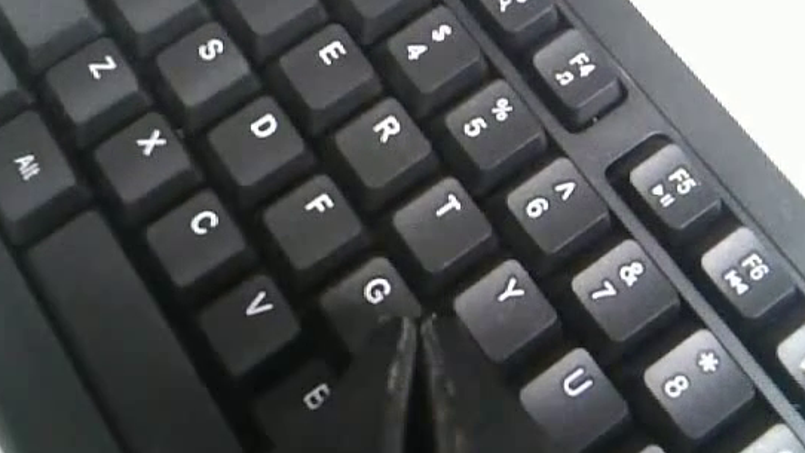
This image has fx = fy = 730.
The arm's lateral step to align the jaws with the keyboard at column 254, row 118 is 3.0 cm left.
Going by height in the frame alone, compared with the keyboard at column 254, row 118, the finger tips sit lower.
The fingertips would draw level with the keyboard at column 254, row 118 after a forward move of 3.5 cm.
